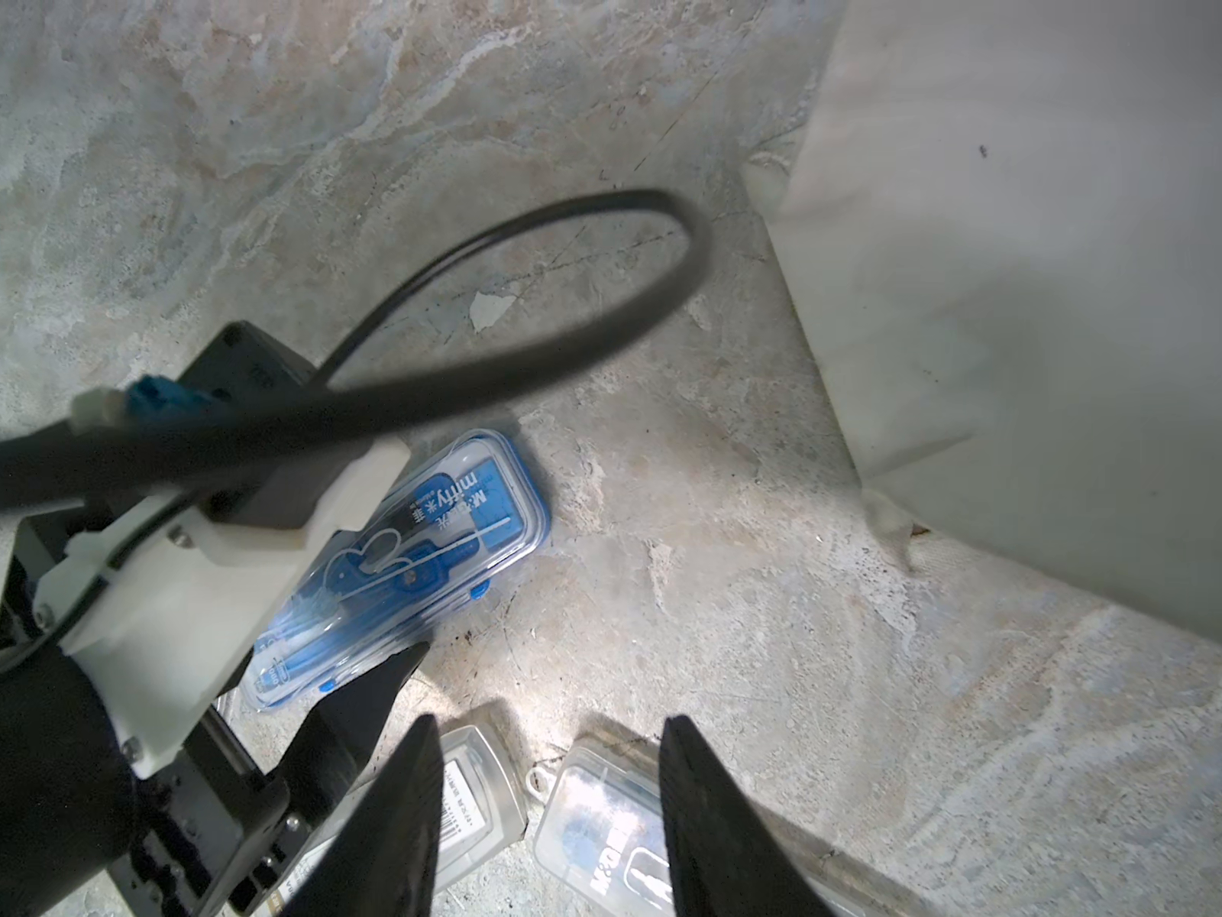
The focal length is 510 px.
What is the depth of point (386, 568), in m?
0.221
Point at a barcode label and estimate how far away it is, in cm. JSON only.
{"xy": [460, 810], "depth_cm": 20.7}
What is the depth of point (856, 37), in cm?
18.1
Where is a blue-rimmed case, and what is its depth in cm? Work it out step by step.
Location: (460, 520)
Endpoints: (245, 698), (525, 470)
Apparent size = sqrt((525 - 245)^2 + (698 - 470)^2) = 361 px
Physical size ≈ 16.5 cm
Distance from the camera = focal length * physical size / apparent size = 510 * 16.5 / 361 = 23.3 cm
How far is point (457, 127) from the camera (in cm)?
22.5
